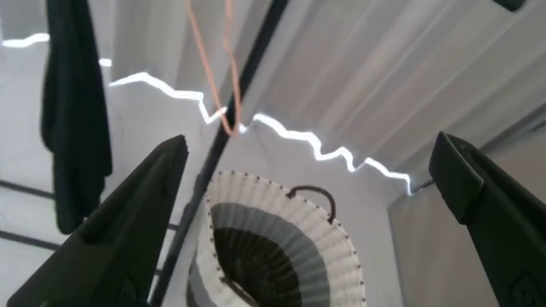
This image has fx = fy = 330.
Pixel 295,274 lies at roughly 1.095 m from the camera.
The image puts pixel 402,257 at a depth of 1.519 m.
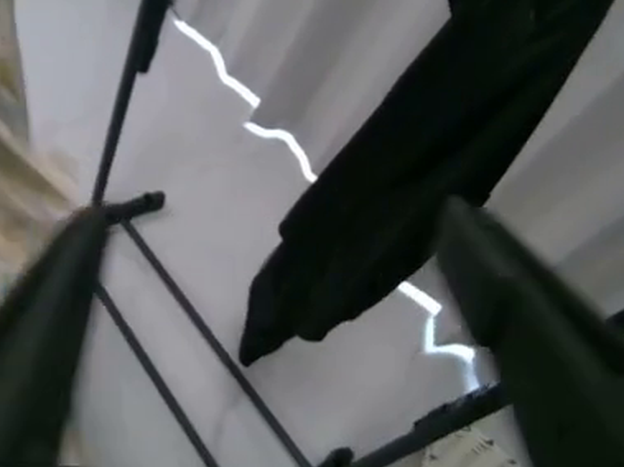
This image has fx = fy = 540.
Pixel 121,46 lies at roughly 1.570 m from the camera.
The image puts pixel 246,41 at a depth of 1.633 m.
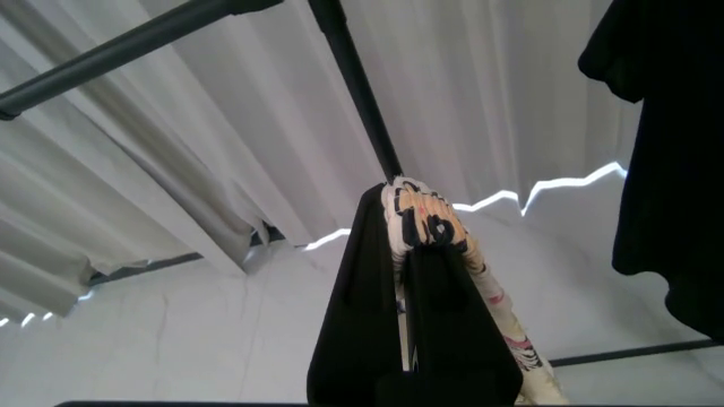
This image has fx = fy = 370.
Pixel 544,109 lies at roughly 1.166 m from the camera.
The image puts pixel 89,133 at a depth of 1.164 m.
